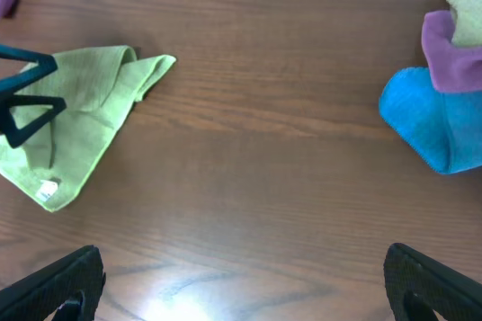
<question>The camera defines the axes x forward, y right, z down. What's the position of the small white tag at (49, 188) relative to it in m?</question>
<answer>0.423, -0.278, 0.041</answer>
